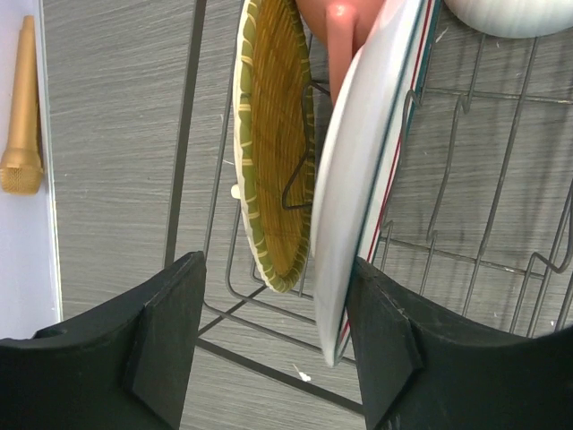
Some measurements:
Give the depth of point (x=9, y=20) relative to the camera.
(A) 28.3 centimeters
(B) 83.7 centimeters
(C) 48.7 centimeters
C
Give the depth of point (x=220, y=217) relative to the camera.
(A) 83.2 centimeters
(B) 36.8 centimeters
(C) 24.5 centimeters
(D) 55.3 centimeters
B
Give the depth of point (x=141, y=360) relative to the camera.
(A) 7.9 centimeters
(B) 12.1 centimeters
A
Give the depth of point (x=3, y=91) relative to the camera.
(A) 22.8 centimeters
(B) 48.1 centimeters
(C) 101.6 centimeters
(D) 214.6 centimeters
B
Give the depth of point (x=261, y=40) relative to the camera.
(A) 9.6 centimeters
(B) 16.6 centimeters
B
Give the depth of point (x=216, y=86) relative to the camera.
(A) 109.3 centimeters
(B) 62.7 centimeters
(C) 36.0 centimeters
C
